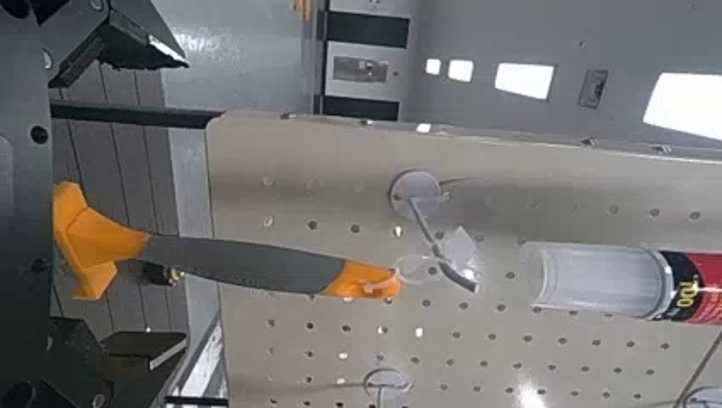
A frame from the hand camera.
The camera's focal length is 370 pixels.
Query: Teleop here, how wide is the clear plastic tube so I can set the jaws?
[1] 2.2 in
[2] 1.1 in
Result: 2
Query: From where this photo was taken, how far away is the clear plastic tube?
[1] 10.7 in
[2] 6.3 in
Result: 2
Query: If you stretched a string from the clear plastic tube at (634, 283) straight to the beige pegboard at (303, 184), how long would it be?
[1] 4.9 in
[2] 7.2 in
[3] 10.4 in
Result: 2
